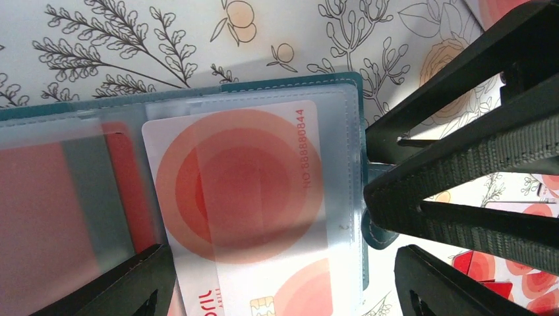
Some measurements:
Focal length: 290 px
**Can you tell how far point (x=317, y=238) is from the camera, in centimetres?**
10.5 centimetres

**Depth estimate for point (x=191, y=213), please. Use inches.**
3.6 inches

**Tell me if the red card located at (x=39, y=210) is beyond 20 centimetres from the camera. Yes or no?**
no

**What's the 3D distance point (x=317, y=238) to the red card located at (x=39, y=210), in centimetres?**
8.5 centimetres

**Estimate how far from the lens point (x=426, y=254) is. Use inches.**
3.2 inches

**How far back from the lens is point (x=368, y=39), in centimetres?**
11.8 centimetres

